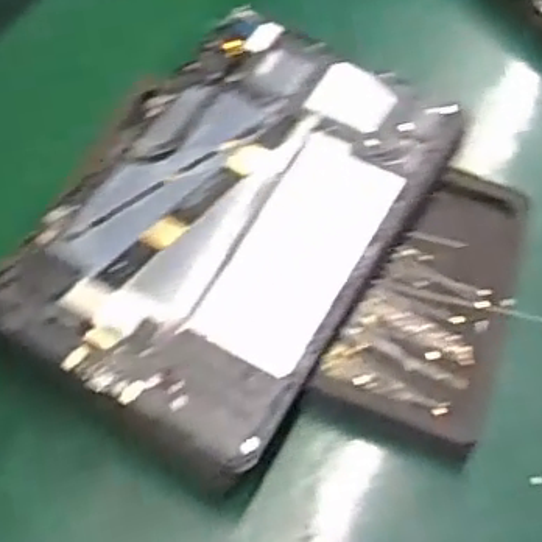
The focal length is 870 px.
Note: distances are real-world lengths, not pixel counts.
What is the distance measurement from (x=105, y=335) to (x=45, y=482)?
0.233 ft

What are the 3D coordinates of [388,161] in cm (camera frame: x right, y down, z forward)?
(6.4, -6.0, 46.5)

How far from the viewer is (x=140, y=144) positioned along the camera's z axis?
46.5cm

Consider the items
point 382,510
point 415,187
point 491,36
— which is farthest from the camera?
point 491,36

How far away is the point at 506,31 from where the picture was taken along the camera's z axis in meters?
0.581

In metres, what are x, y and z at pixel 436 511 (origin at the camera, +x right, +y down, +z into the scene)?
(0.075, 0.107, 0.410)

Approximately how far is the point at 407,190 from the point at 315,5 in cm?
20.2

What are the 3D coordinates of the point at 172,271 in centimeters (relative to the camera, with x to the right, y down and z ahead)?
(-4.8, 0.0, 42.9)

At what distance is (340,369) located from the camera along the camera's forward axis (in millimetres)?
439

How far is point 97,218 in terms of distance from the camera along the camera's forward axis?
1.457ft

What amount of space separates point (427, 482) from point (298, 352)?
0.086 m

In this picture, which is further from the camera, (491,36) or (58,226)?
(491,36)

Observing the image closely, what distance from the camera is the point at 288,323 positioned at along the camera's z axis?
417mm

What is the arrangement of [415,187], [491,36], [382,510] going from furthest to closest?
1. [491,36]
2. [415,187]
3. [382,510]

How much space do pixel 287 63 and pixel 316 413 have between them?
202 millimetres

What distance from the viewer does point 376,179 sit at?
45.5 cm

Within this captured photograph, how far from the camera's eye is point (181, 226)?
0.439 meters

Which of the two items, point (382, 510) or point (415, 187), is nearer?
point (382, 510)

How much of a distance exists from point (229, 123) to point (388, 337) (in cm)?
14.4

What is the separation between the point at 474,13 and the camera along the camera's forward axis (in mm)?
584

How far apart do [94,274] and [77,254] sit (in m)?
0.014

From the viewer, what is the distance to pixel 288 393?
392 mm

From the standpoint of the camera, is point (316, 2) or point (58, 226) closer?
point (58, 226)
